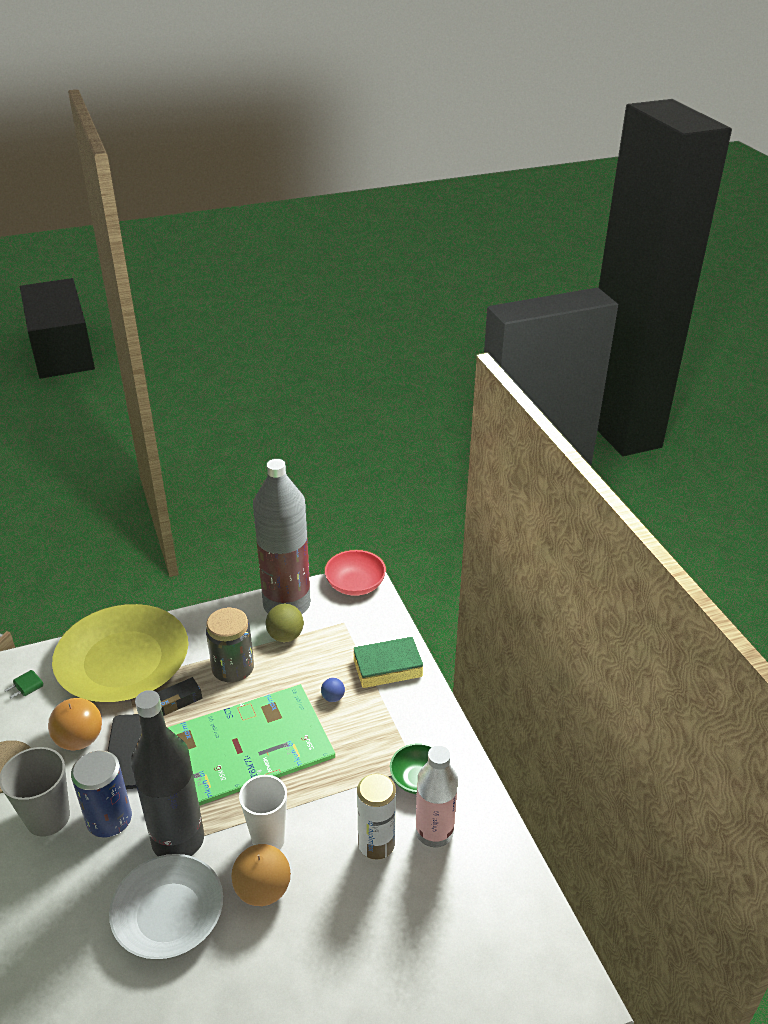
The distance between the lens and pixel (190, 679) is 5.3 feet.
The direct distance between the can @ (376, 816) and pixel (206, 438) works out to 9.0 feet.
Of the two, the box @ (179, 696) and the can @ (376, 816), the farther is the box.
Relative to the camera, pixel (206, 438) is deeper than the cup @ (264, 801) by 8.2 feet.
The z-distance from the camera to the bottle @ (165, 783) is 4.2 feet.
From the look of it, pixel (299, 591) is 5.7 feet from the camera.
The camera's distance to pixel (300, 289) comes out to 16.2 feet.
